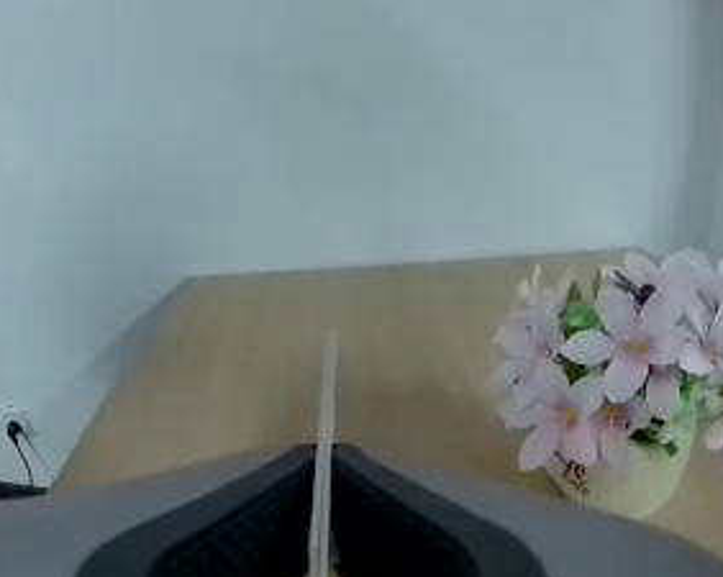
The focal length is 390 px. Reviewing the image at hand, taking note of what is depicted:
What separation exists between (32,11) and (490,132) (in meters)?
0.865

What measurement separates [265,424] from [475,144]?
1.877 ft

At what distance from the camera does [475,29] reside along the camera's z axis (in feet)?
1.905

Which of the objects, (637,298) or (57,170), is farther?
(57,170)

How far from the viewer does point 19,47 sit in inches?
18.21

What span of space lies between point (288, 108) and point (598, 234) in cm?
68.3

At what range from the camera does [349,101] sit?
1.971 ft

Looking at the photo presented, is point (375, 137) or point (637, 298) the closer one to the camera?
point (637, 298)

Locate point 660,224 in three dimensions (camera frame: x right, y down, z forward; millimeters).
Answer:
(706, -139, 797)

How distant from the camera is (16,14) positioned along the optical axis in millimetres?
437

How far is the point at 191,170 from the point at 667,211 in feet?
3.394

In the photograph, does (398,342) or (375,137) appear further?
(375,137)

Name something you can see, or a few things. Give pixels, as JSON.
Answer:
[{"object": "card", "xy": [326, 406]}]

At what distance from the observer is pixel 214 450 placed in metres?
0.349

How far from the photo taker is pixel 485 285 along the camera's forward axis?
0.650 meters

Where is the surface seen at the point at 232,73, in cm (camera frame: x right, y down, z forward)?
(-20.7, -35.2, 55.4)

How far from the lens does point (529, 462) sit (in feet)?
0.726

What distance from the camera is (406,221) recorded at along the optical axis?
0.696 metres
